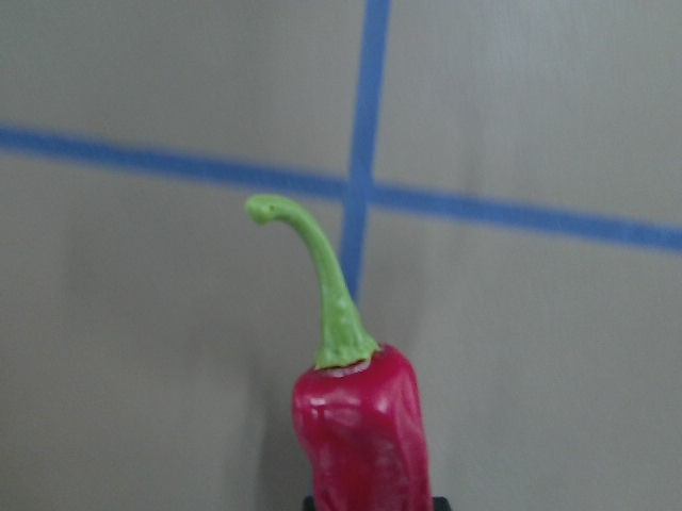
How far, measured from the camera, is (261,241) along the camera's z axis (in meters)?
0.201

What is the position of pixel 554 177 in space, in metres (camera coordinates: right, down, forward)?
(0.086, -0.032, 0.199)

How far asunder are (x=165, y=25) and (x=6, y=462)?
0.623 ft

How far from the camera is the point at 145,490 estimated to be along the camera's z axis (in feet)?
0.668

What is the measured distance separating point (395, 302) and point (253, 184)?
7.5cm

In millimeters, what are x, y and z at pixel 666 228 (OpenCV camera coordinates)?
(132, -12, 199)

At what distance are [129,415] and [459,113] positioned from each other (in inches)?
7.19

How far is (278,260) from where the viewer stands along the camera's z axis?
201mm

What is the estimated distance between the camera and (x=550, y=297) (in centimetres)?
20.0

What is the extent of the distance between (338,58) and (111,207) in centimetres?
11.0

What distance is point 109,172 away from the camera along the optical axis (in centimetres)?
20.1

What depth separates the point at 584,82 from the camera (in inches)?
7.83

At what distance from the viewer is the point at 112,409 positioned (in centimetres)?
20.3

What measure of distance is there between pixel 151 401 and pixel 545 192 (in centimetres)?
18.1

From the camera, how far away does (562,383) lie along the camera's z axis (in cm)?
20.1

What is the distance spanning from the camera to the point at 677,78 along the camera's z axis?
198 millimetres

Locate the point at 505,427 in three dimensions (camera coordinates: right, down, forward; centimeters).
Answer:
(6.7, 6.9, 20.1)
